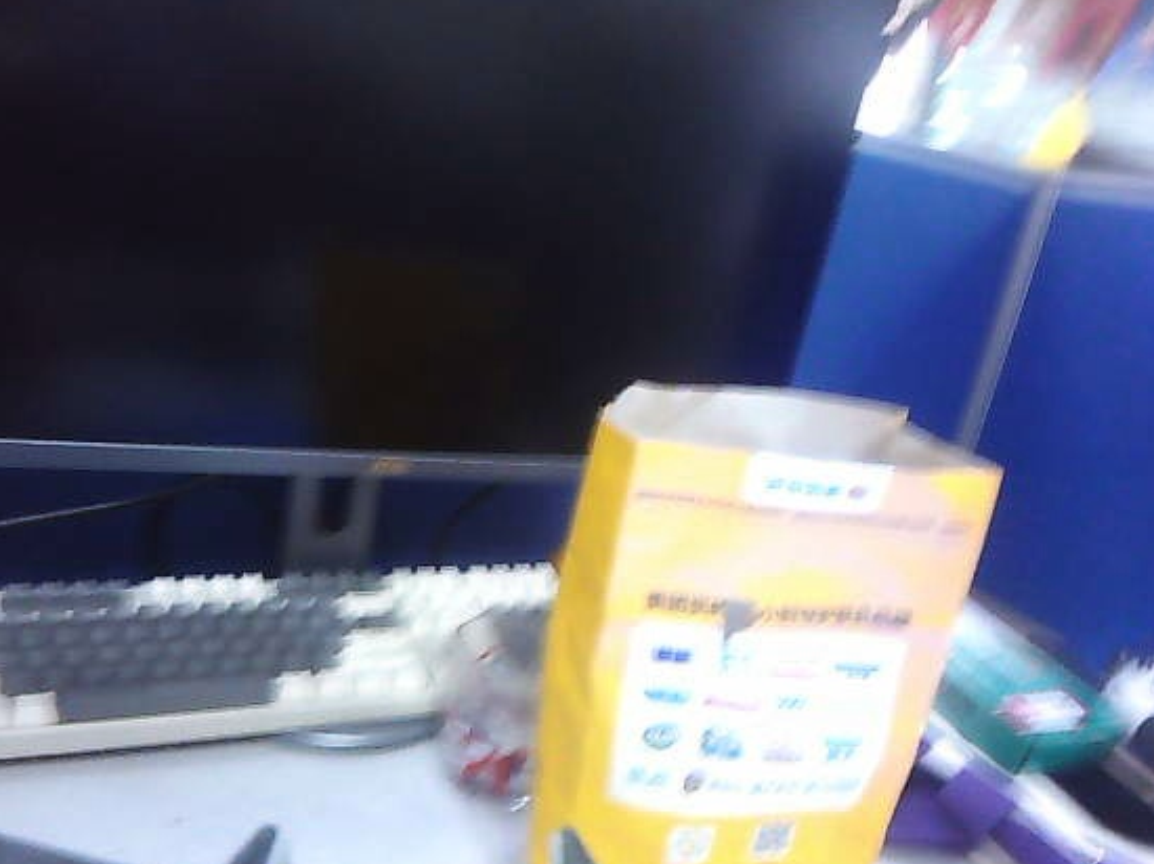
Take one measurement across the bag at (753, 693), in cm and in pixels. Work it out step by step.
True size ≈ 16.9 cm
Edges: (545, 638), (918, 738)
Size in pixels = √((918 − 545)² + (738 − 638)²) = 386 px
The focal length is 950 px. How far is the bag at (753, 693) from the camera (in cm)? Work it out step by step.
Distance from the camera = focal length × true size / size in pixels = 950 × 16.9 / 386 = 41.6 cm
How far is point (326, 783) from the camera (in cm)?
56.0
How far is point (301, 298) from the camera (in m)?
0.540
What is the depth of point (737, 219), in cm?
64.2
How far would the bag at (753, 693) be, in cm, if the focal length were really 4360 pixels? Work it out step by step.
Distance from the camera = focal length × true size / size in pixels = 4360 × 16.9 / 386 = 190.9 cm
